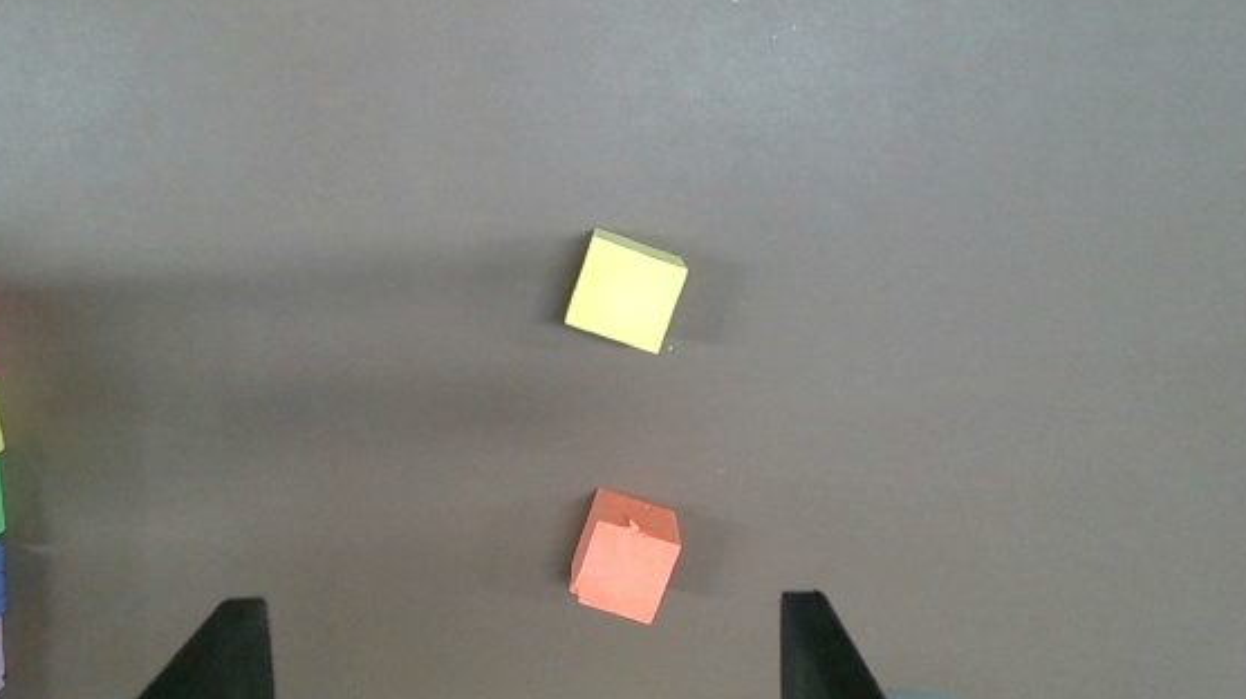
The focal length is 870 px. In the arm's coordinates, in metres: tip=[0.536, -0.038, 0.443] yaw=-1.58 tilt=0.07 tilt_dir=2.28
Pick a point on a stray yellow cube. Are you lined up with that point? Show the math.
Stray yellow cube: pixel (628, 287)
Spot straight below the gripper: (593, 286)
Gap right in the image ≈ 0.022 m
Gap up in the image ≈ -0.002 m
Image right, in the arm's axes = (cos(yaw), sin(yaw)) = (cos(-1.58), sin(-1.58)) = (-0.009, -1.000)
Image up, in the arm's axes = (-sin(yaw), cos(yaw)) = (1.000, -0.009)
Move = gap right × image right + gap up × image up = 0.022 × (-0.009, -1.000) + (-0.002) × (1.000, -0.009) = (-0.002, -0.022) m
Goal = tip + move = (0.536, -0.038) + (-0.002, -0.022) = (0.534, -0.060) m
Length of the move = √((-0.002)² + (-0.022)²) = 0.022 m
Lined up (within 0.02 m)? 0.022 ≥ 0.02, so no
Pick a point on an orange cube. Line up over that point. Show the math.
Orange cube: pixel (628, 550)
Spot straight below the gripper: (593, 286)
Gap right in the image ≈ 0.021 m
Gap up in the image ≈ -0.178 m
Image right, in the arm's axes = (cos(yaw), sin(yaw)) = (cos(-1.58), sin(-1.58)) = (-0.009, -1.000)
Image up, in the arm's axes = (-sin(yaw), cos(yaw)) = (1.000, -0.009)
Move = gap right × image right + gap up × image up = 0.021 × (-0.009, -1.000) + (-0.178) × (1.000, -0.009) = (-0.178, -0.019) m
Goal = tip + move = (0.536, -0.038) + (-0.178, -0.019) = (0.358, -0.057) m
Length of the move = √((-0.178)² + (-0.019)²) = 0.179 m
Lined up before moving (within 0.02 m)? 0.179 ≥ 0.02, so no
